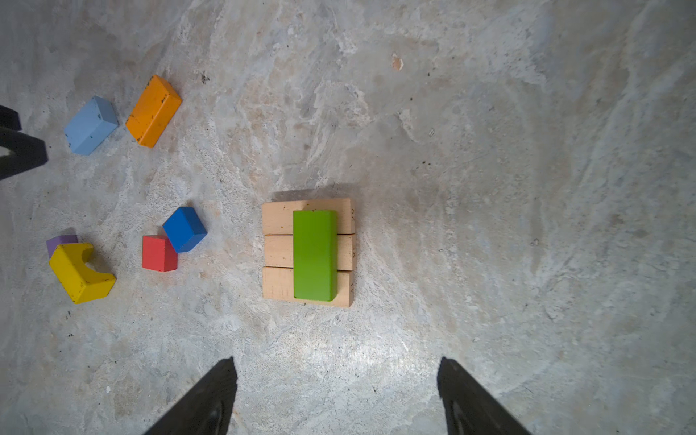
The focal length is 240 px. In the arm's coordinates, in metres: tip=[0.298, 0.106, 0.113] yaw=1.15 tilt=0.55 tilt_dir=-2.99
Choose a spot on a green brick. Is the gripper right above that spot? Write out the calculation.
Green brick: pixel (315, 239)
Spot straight below the gripper: (373, 301)
Error right in the image ≈ -0.037 m
Error up in the image ≈ 0.046 m
Image right, in the arm's axes = (cos(yaw), sin(yaw)) = (cos(1.15), sin(1.15)) = (0.408, 0.913)
Image up, in the arm's axes = (-sin(yaw), cos(yaw)) = (-0.913, 0.408)
Move = error right × image right + error up × image up = -0.037 × (0.408, 0.913) + 0.046 × (-0.913, 0.408) = (-0.057, -0.015) m
Target = tip + move = (0.298, 0.106) + (-0.057, -0.015) = (0.241, 0.091) m
Distance to move = √((-0.057)² + (-0.015)²) = 0.059 m
Lined up (within 0.02 m)? 0.059 ≥ 0.02, so no
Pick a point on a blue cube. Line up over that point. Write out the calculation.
Blue cube: pixel (92, 124)
Spot straight below the gripper: (373, 301)
Error right in the image ≈ -0.291 m
Error up in the image ≈ 0.158 m
Image right, in the arm's axes = (cos(yaw), sin(yaw)) = (cos(1.15), sin(1.15)) = (0.408, 0.913)
Image up, in the arm's axes = (-sin(yaw), cos(yaw)) = (-0.913, 0.408)
Move = error right × image right + error up × image up = -0.291 × (0.408, 0.913) + 0.158 × (-0.913, 0.408) = (-0.263, -0.201) m
Target = tip + move = (0.298, 0.106) + (-0.263, -0.201) = (0.035, -0.095) m
Distance to move = √((-0.263)² + (-0.201)²) = 0.331 m
Already lined up (within 0.02 m)? 0.331 ≥ 0.02, so no
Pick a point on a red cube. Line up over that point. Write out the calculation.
Red cube: pixel (158, 249)
Spot straight below the gripper: (373, 301)
Error right in the image ≈ -0.207 m
Error up in the image ≈ 0.036 m
Image right, in the arm's axes = (cos(yaw), sin(yaw)) = (cos(1.15), sin(1.15)) = (0.408, 0.913)
Image up, in the arm's axes = (-sin(yaw), cos(yaw)) = (-0.913, 0.408)
Move = error right × image right + error up × image up = -0.207 × (0.408, 0.913) + 0.036 × (-0.913, 0.408) = (-0.117, -0.174) m
Target = tip + move = (0.298, 0.106) + (-0.117, -0.174) = (0.181, -0.068) m
Distance to move = √((-0.117)² + (-0.174)²) = 0.210 m
Already lined up (within 0.02 m)? 0.210 ≥ 0.02, so no
